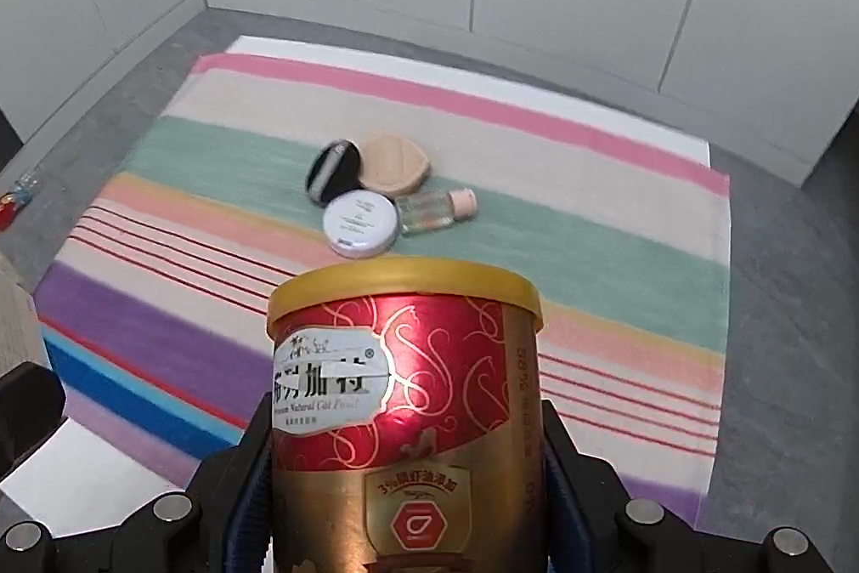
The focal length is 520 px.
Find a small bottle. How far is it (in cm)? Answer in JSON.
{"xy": [426, 211], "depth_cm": 40.2}
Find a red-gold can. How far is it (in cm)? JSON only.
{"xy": [407, 403], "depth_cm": 7.7}
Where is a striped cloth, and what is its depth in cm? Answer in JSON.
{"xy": [152, 299], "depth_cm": 38.1}
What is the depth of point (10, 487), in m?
0.30
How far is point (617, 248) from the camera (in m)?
0.39
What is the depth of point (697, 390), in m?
0.33
